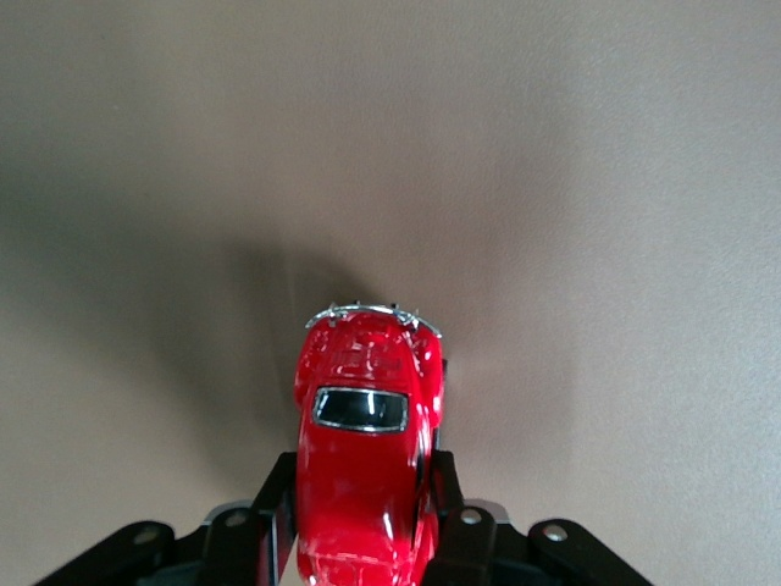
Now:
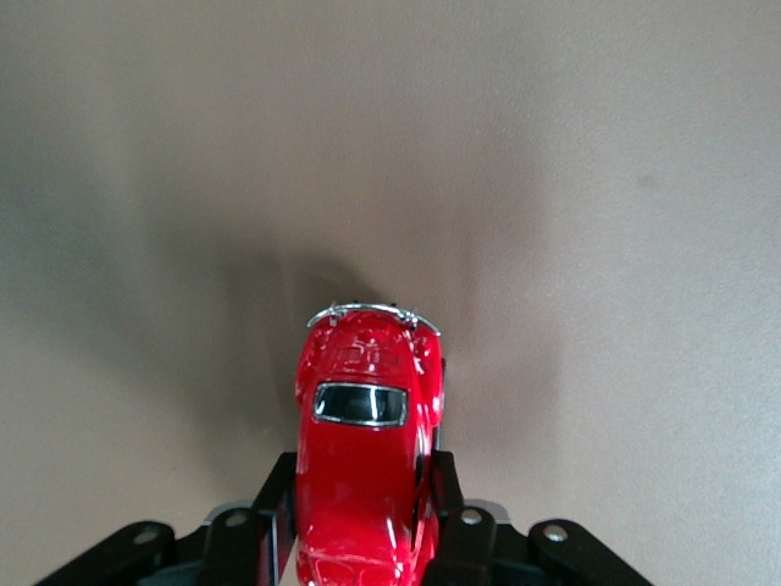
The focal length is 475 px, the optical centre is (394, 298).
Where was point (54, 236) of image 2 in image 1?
out of view
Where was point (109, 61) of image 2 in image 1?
out of view
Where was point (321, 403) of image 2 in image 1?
moved
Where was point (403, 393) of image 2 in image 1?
moved
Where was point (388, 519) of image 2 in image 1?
moved
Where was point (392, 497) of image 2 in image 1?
moved
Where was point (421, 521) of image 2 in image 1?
moved
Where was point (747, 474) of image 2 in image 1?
out of view
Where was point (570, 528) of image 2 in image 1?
on the gripper
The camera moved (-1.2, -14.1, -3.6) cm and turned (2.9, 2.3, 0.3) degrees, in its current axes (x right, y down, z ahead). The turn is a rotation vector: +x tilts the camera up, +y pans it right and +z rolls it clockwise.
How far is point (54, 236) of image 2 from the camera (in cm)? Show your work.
In image 1: out of view, so can't triangulate
Estimated depth ≈ 16.0 cm
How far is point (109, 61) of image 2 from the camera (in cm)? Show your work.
In image 1: out of view, so can't triangulate
Estimated depth ≈ 14.3 cm
